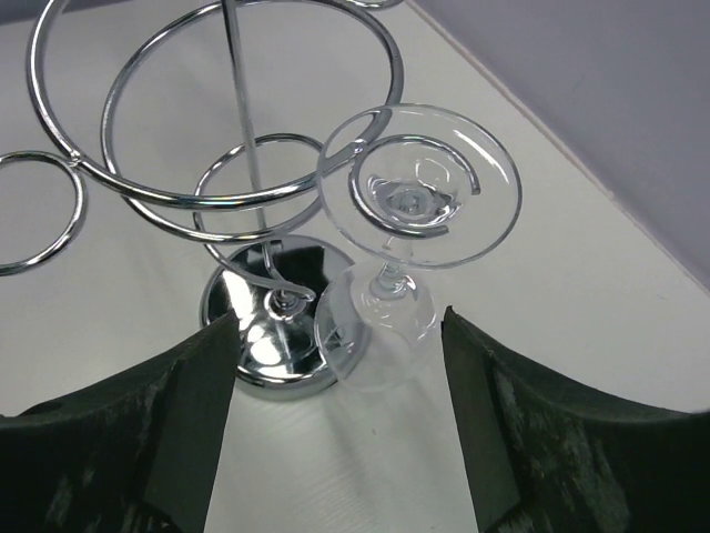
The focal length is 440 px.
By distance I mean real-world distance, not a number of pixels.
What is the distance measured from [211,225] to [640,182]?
448 millimetres

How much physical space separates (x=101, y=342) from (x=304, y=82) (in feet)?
1.228

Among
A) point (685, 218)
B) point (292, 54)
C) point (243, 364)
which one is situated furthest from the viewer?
point (292, 54)

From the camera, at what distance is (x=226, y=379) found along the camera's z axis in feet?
0.444

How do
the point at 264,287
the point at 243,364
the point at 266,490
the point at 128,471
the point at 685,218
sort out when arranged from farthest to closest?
the point at 685,218, the point at 264,287, the point at 243,364, the point at 266,490, the point at 128,471

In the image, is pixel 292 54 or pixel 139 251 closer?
pixel 139 251

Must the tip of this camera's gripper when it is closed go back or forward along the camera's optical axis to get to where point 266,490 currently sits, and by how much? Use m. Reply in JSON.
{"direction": "forward", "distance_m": 0.157}

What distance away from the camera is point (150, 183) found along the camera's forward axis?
0.440 m

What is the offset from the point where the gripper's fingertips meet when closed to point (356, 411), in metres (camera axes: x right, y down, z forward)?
(0.005, 0.091, 0.190)

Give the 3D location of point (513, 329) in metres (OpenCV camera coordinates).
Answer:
(0.138, 0.054, 0.386)

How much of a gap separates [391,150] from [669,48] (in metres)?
0.380

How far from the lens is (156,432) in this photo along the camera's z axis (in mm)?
89

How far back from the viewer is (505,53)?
554 millimetres

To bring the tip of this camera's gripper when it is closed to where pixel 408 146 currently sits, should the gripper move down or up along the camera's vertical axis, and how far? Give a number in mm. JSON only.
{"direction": "up", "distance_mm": 65}

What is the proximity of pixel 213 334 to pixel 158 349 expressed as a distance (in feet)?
0.864

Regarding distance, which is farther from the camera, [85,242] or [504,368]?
[85,242]

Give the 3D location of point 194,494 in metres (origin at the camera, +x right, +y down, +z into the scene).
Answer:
(-0.041, 0.057, 0.108)

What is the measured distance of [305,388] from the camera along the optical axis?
333mm

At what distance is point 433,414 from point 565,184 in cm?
30.4

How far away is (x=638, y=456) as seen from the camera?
0.048 metres

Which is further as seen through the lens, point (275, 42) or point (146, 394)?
point (275, 42)

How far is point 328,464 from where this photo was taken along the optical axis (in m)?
0.318

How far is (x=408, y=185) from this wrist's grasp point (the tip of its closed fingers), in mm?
56

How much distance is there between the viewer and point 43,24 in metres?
0.172

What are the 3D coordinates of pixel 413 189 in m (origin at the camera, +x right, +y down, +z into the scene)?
(0.020, -0.029, 0.158)

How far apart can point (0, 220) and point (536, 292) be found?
508 mm

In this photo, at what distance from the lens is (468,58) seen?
589mm
